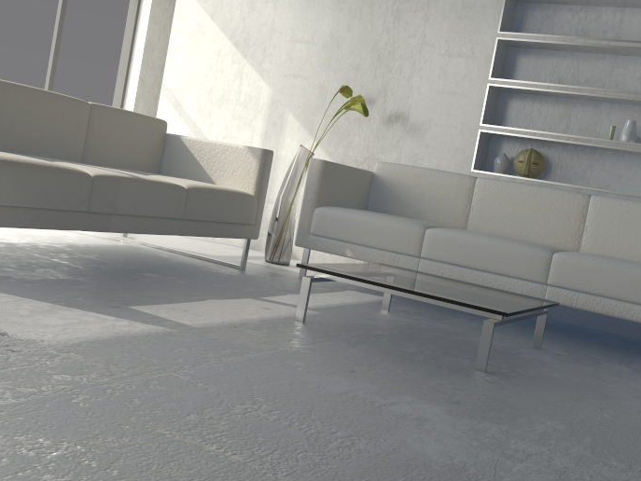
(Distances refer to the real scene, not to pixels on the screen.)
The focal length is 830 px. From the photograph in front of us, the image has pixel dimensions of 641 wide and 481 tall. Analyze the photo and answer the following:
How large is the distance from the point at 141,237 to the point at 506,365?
8.37ft

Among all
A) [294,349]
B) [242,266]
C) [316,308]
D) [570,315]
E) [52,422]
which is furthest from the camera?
[570,315]

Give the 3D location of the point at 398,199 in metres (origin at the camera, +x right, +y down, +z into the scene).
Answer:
(0.42, -0.22, 4.46)

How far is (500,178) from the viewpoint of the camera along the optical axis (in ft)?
14.6

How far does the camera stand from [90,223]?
296 centimetres

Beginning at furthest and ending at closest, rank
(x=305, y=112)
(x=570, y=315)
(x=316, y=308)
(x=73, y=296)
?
(x=305, y=112), (x=570, y=315), (x=316, y=308), (x=73, y=296)

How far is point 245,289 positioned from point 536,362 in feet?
3.79

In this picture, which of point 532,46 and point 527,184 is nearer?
point 527,184

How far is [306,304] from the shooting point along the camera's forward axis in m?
2.79

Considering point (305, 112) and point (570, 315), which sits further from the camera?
point (305, 112)

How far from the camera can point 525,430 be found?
1.91m

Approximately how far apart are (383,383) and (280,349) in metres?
0.33

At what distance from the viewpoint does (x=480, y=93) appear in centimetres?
451

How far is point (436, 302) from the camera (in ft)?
8.76

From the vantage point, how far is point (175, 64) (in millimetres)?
5445

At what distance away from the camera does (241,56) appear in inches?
205

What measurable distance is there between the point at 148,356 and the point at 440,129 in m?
3.02

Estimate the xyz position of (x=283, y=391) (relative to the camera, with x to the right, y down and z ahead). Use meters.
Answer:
(-0.08, 0.33, 1.85)

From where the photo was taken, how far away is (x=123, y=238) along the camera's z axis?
4304 mm

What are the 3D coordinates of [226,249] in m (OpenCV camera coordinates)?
(-0.55, 0.05, 4.83)

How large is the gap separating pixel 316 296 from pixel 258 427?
1956 millimetres

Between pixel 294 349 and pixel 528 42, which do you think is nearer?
pixel 294 349

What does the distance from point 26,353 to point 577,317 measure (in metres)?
3.17
